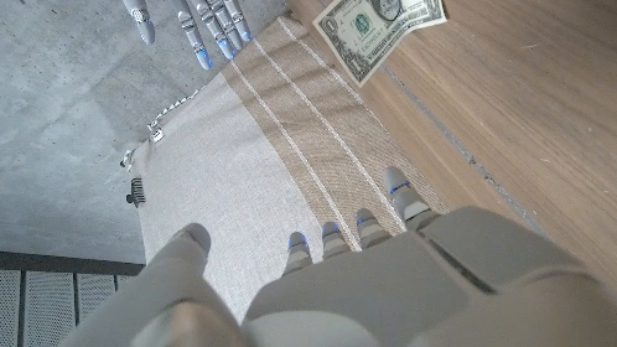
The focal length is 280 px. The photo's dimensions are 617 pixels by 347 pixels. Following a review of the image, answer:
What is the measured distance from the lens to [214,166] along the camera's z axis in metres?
0.891

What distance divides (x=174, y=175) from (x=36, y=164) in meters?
0.418

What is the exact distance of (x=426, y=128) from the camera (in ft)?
1.264

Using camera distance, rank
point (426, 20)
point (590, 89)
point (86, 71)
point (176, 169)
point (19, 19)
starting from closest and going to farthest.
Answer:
point (590, 89)
point (426, 20)
point (19, 19)
point (86, 71)
point (176, 169)

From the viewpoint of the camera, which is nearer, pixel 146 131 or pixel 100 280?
pixel 146 131

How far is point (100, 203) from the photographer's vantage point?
1.148 metres

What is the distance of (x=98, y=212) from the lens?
1174 mm

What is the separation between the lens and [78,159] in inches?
38.48

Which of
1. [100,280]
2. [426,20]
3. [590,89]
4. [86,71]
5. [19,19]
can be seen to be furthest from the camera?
[100,280]

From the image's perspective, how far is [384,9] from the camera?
0.243 meters

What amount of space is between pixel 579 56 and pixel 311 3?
55.3cm

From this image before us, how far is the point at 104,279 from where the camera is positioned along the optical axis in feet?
4.278

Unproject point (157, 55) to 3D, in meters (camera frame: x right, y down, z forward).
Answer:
(-0.444, -0.321, 0.857)

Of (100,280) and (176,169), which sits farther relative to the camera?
(100,280)

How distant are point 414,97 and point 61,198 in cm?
126.5

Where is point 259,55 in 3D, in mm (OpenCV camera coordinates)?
(-164, -368, 967)

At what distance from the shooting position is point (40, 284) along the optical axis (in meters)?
1.126

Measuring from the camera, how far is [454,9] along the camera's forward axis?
0.197m

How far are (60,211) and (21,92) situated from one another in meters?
0.488

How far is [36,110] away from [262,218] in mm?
701

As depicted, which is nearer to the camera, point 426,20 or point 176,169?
point 426,20

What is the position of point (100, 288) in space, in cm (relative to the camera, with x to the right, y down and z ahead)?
(-93.0, 47.6, 127.6)

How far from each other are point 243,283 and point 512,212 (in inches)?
24.55
